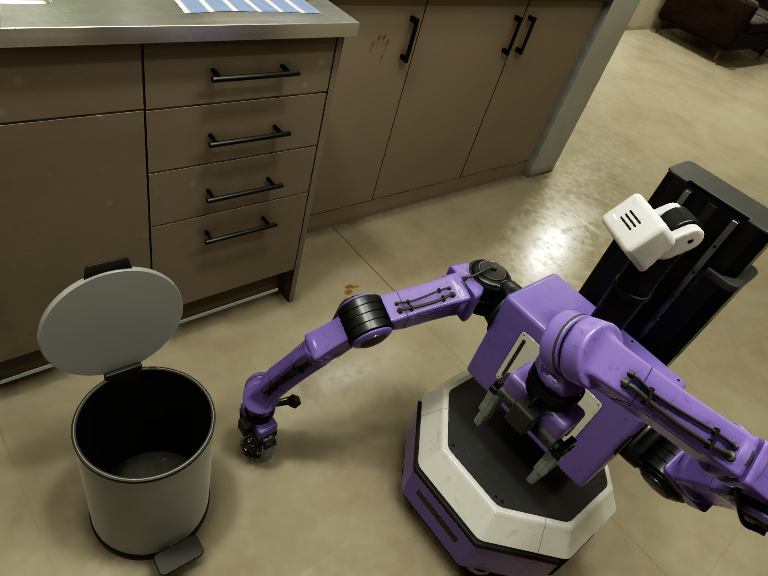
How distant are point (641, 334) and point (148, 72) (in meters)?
1.070

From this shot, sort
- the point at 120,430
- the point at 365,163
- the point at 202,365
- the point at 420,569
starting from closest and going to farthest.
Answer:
the point at 120,430
the point at 420,569
the point at 202,365
the point at 365,163

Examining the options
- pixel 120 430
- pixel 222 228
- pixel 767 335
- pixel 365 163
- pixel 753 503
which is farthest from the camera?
pixel 767 335

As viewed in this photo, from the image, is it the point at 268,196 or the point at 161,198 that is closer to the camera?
the point at 161,198

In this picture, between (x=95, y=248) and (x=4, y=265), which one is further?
(x=95, y=248)

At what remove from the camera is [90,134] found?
1.052m

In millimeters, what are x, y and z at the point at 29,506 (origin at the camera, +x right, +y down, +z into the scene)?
(-764, 471, 1209)

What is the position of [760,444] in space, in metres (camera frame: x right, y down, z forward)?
(0.432, 0.180, 0.644)

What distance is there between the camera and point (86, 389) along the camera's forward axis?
143.7 centimetres

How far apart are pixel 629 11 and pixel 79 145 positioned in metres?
2.333

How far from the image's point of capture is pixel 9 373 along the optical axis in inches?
54.64

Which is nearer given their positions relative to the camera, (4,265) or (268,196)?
(4,265)

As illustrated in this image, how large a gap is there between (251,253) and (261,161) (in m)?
0.297

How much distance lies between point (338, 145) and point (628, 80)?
3.574 metres

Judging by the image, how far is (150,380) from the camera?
45.29 inches

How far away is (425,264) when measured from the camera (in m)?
2.152

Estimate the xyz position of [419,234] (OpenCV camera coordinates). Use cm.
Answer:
(14.5, -21.8, 228.3)

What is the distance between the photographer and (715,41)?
5545mm

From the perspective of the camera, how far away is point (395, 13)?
167.7cm

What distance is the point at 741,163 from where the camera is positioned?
12.422 ft

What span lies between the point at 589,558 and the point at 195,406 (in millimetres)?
1060

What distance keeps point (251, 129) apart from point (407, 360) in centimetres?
86.0

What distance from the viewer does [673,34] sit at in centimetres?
615.2
